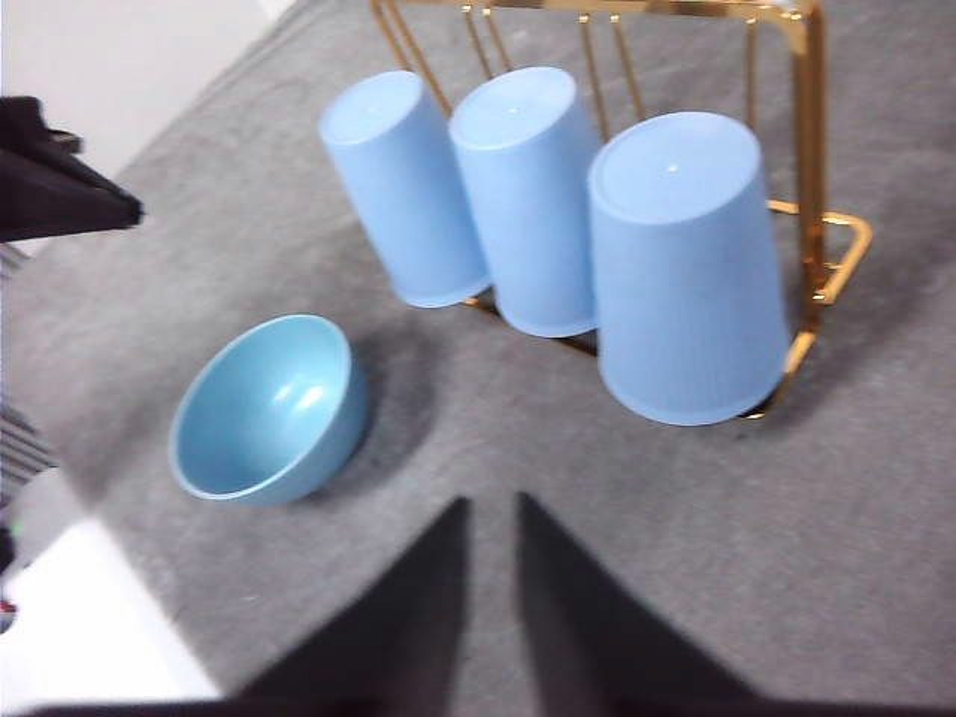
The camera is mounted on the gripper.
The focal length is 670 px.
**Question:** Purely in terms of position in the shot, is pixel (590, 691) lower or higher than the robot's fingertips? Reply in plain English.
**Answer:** Pixel (590, 691) is lower in the shot.

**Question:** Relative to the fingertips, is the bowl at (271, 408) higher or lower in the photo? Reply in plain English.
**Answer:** In the photo, the bowl at (271, 408) appears higher than the fingertips.

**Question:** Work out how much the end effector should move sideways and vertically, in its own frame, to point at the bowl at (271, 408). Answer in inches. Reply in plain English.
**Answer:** Move the gripper 5.6 inches left and 4.6 inches down.

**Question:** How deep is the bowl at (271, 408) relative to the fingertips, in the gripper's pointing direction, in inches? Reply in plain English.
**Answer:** It's 11.5 inches.

